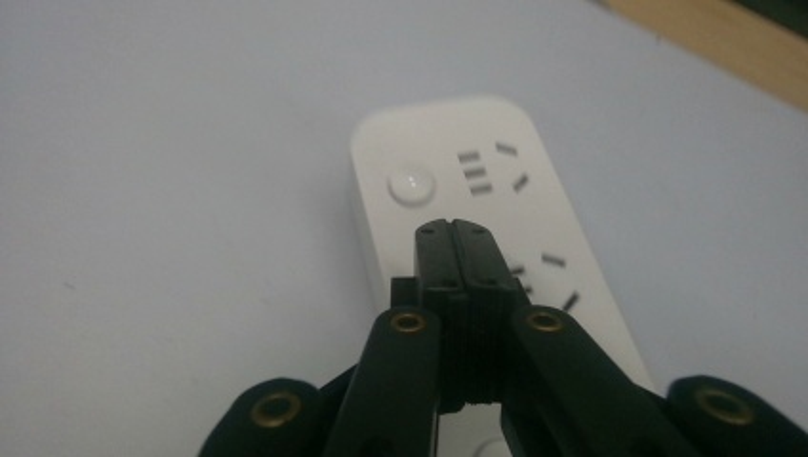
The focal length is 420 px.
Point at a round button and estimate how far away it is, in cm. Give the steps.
Pixel: (410, 181)
Endpoints: (389, 186), (435, 186)
Size in pixels = 435 − 389 = 46 px
Real size ≈ 1.4 cm
Distance from the camera = focal length × real size ÷ size in pixels = 420 × 1.4 ÷ 46 = 12.8 cm
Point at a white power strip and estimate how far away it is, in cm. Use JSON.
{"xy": [452, 160], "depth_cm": 13.8}
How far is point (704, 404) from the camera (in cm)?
5.4
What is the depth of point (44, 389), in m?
0.12
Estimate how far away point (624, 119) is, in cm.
19.7
